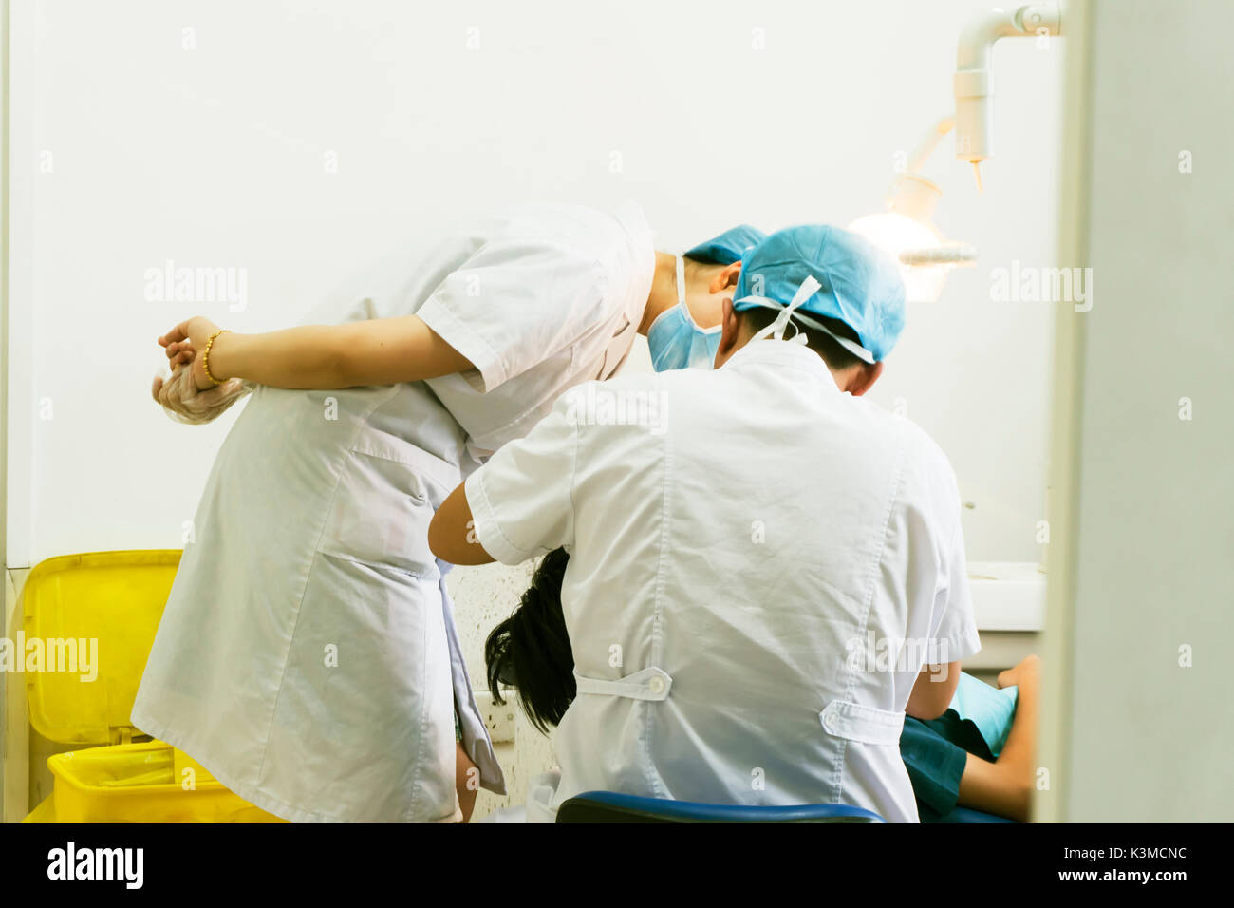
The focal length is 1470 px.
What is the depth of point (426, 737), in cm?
235.5
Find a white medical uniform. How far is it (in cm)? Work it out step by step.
Position in the image: (354, 517)
Opposite edges: (231, 788), (556, 210)
Size in the image = √((556 - 231)² + (788 - 210)²) = 663 px
True size ≈ 104.0 cm
Distance from the camera = focal length × true size / size in the image = 1470 × 104.0 / 663 = 230.6 cm
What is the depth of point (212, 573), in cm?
236.9
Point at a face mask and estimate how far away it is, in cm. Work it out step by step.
Position in the image: (682, 335)
Opposite edges: (678, 255), (683, 367)
Size in the image = √((683 - 678)² + (367 - 255)²) = 112 px
True size ≈ 18.3 cm
Distance from the camera = focal length × true size / size in the image = 1470 × 18.3 / 112 = 240.2 cm
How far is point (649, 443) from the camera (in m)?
1.955
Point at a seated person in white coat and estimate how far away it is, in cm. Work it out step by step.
Position in the image: (740, 553)
Opposite edges: (706, 800), (794, 231)
Size in the image = √((794 - 706)² + (800 - 231)²) = 576 px
True size ≈ 76.8 cm
Distance from the camera = focal length × true size / size in the image = 1470 × 76.8 / 576 = 196.0 cm
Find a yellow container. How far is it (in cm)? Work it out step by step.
Position in the image: (103, 690)
Opposite edges: (69, 555), (146, 822)
Size in the image = √((146 - 69)² + (822 - 555)²) = 278 px
True size ≈ 56.5 cm
Distance from the camera = focal length × true size / size in the image = 1470 × 56.5 / 278 = 298.8 cm
